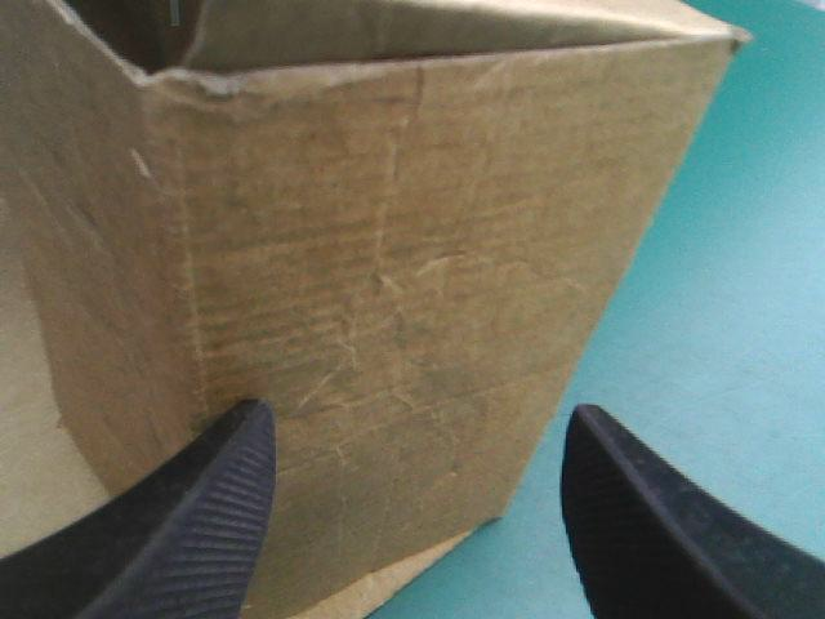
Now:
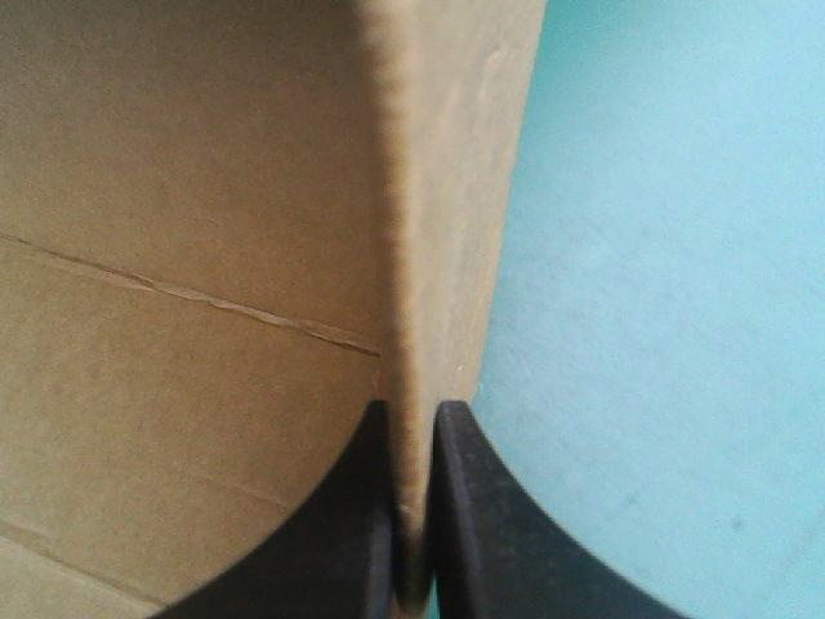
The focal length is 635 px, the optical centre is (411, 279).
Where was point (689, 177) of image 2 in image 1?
[773, 326]
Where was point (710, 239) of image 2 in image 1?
[796, 383]
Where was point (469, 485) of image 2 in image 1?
on the gripper
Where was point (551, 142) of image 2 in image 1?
[643, 274]
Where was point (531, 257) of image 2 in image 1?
[620, 366]
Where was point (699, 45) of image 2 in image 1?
[780, 224]
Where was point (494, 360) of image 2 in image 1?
hidden
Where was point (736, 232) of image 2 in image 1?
[821, 382]
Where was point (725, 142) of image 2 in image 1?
[807, 304]
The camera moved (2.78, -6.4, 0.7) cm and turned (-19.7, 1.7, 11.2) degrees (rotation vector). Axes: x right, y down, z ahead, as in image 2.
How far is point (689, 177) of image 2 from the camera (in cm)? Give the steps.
In image 1: (773, 326)
Lens distortion: small
Corrected for the turn = (773, 326) rotated by (19.7, -1.7, -11.2) degrees = (748, 32)
Parallax in y = 32 - 177 = -145 px
Pixels from centre = 32 - 279 = -247 px
Depth = (focal length * move down - pixels from centre * move ahead) / parallax = (635 * (-6.4) - (-247) * 0.7) / (-145) = (-4064 - (-172.9)) / (-145) = -3891.1 / (-145) = 26.8 cm
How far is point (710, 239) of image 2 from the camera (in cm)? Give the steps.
In image 1: (796, 383)
Lens distortion: small
Corrected for the turn = (796, 383) rotated by (19.7, -1.7, -11.2) degrees = (771, 88)
Parallax in y = 88 - 239 = -151 px
Pixels from centre = 88 - 279 = -191 px
Depth = (focal length * move down - pixels from centre * move ahead) / parallax = (635 * (-6.4) - (-191) * 0.7) / (-151) = (-4064 - (-133.7)) / (-151) = -3930.3 / (-151) = 26.0 cm
